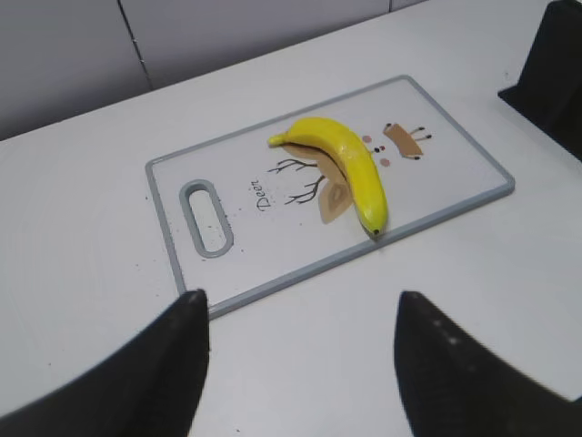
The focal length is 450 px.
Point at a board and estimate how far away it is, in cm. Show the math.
Position in the image: (257, 218)
Opposite edges: (166, 244), (474, 140)
Size in the image = √((474 − 166)² + (244 − 140)²) = 325 px
True size ≈ 36.5 cm
Depth = focal length × true size / size in the image = 450 × 36.5 / 325 = 50.5 cm
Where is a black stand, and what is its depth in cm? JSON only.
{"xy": [546, 96], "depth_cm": 51.9}
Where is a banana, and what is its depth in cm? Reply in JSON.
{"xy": [328, 136], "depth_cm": 50.0}
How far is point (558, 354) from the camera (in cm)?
37.3
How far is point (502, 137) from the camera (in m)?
0.527
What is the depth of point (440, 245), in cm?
44.6
